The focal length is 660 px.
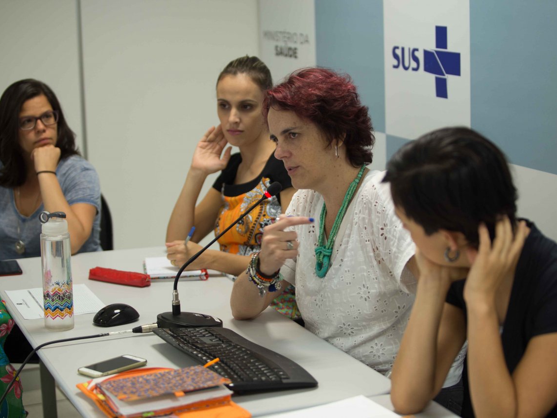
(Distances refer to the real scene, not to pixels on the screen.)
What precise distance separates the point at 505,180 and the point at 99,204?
2.01 metres

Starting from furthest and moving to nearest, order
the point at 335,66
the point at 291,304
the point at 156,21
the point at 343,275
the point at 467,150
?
the point at 156,21 → the point at 335,66 → the point at 291,304 → the point at 343,275 → the point at 467,150

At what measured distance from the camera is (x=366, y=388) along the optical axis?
1.29m

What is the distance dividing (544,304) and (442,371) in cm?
25

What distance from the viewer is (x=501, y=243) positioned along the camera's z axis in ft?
3.47

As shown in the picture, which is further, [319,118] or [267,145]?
[267,145]

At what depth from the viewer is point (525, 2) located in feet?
6.99

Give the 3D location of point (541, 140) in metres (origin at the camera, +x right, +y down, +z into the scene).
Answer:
(0.85, -0.22, 2.12)

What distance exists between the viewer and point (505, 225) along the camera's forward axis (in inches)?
41.9

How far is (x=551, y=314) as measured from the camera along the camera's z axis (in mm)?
1046

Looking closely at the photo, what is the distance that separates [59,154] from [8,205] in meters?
0.31

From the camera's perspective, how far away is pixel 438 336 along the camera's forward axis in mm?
1244

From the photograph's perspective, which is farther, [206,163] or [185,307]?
[206,163]

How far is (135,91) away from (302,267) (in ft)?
9.15

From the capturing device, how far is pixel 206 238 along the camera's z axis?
442 cm

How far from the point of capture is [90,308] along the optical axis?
71.4 inches

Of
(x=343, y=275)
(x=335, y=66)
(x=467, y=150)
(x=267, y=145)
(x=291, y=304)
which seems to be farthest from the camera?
(x=335, y=66)

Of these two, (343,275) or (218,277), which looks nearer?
(343,275)

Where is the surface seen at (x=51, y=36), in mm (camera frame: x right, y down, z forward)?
(-1373, -1045, 3952)

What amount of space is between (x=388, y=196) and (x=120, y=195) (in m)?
2.97

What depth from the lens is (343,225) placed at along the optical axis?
1.65 meters

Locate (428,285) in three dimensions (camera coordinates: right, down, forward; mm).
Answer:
(274, 139, 1197)

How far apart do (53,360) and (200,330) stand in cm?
33
